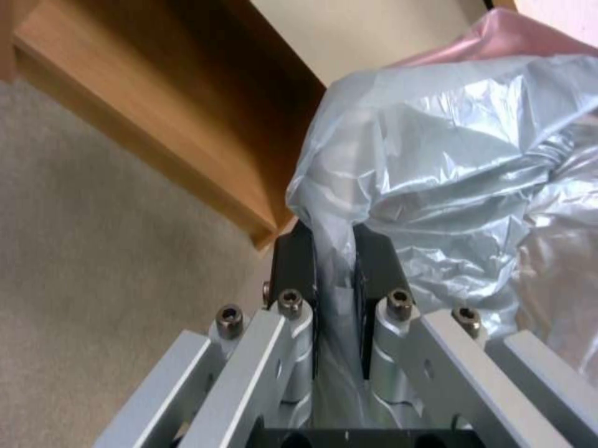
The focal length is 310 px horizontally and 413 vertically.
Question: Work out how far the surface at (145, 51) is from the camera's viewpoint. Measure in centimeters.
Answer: About 43 centimeters

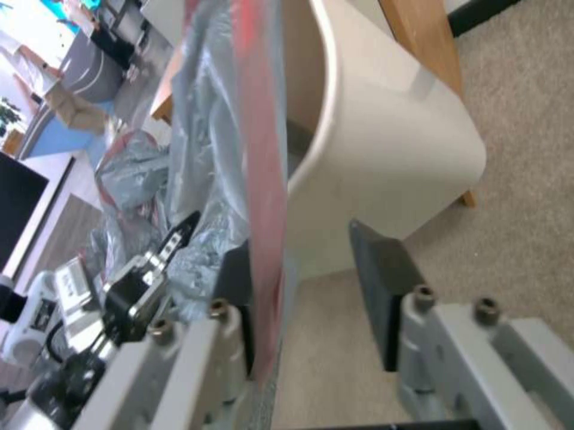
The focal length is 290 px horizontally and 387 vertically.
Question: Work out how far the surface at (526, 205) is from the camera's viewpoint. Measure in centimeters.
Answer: About 48 centimeters

